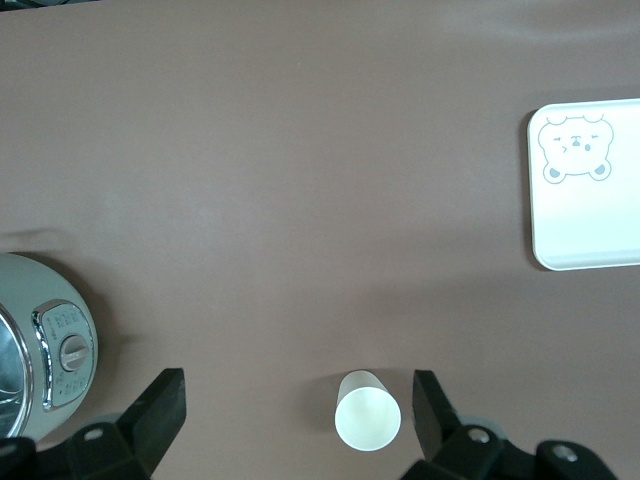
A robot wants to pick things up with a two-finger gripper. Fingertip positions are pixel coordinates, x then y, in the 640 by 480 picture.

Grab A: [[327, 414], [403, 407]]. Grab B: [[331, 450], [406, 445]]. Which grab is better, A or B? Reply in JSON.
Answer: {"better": "A", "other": "slips"}

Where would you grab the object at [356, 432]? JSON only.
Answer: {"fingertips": [[328, 419], [402, 401]]}

